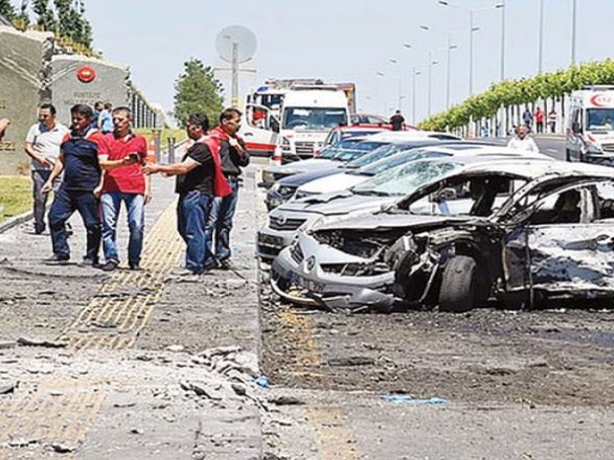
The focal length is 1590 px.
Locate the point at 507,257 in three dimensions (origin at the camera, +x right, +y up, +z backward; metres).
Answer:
(1.84, -0.25, -14.62)

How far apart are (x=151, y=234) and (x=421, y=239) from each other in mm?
7719

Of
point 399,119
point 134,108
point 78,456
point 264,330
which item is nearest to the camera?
point 78,456

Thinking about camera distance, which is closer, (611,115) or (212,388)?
(212,388)

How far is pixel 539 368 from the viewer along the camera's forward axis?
37.4ft

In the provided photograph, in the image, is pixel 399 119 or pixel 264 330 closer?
pixel 264 330

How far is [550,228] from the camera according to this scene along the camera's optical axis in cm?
1482

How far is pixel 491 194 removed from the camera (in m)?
15.8

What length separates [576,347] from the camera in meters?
12.5

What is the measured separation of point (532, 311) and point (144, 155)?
4.20 m

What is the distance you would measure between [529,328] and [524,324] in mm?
259

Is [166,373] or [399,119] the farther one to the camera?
[399,119]

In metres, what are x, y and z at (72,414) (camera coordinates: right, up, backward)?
(-1.25, -0.98, -8.49)

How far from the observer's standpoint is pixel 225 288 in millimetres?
15234

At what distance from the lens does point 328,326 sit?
44.6 ft

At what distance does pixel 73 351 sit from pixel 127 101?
33630 mm

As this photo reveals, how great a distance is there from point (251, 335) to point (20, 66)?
2202cm

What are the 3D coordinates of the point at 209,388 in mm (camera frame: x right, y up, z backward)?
(-580, -945, -9513)

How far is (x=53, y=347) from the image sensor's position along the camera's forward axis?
11.2 meters

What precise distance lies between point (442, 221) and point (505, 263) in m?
0.71

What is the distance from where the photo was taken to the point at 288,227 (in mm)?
17143

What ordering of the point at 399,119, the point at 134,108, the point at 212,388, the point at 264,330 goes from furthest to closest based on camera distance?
the point at 134,108 → the point at 399,119 → the point at 264,330 → the point at 212,388

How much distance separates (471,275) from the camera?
14.4m
